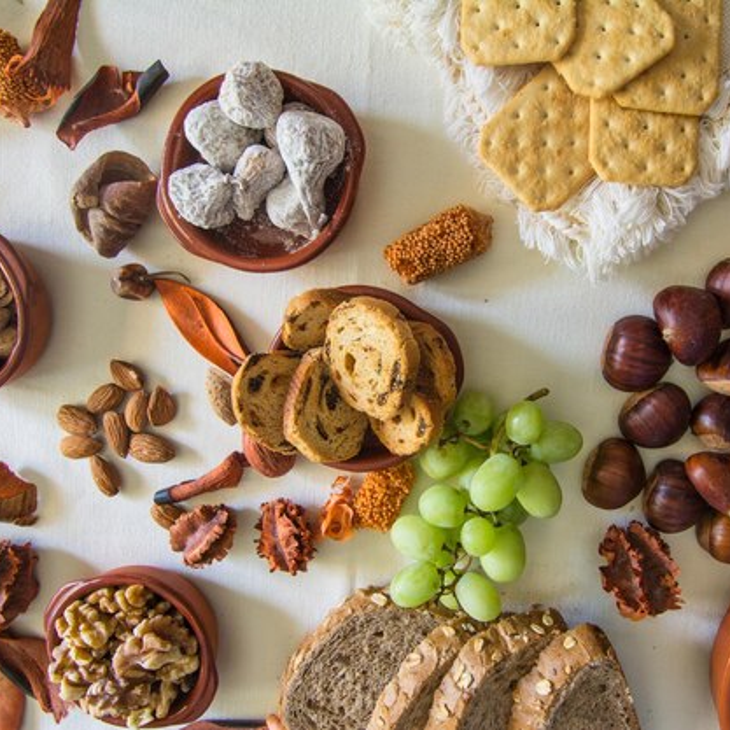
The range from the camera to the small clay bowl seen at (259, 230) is 0.443 m.
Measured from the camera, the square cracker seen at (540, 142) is 0.436 m away.
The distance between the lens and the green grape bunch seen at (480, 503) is 0.427 m.
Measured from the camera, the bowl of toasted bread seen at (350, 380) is 0.411 m away.
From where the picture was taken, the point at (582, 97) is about 0.434 m away.
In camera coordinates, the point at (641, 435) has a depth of 0.447 m.
